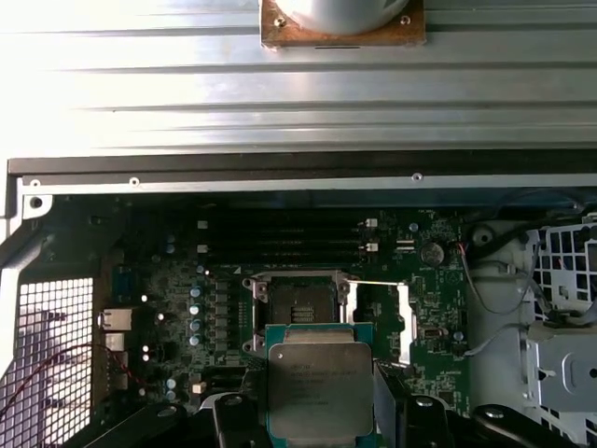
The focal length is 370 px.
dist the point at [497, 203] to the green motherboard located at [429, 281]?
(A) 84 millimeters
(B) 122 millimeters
(A)
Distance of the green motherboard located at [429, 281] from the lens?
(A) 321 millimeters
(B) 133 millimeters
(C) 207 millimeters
(A)
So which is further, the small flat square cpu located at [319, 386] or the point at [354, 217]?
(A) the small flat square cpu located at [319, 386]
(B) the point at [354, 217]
(B)
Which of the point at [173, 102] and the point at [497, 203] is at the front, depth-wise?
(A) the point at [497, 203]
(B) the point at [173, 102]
(A)
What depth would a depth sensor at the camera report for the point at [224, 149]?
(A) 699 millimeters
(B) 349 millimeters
(B)
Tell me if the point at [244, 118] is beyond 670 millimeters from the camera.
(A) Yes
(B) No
(B)
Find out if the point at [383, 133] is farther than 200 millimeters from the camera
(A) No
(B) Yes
(B)
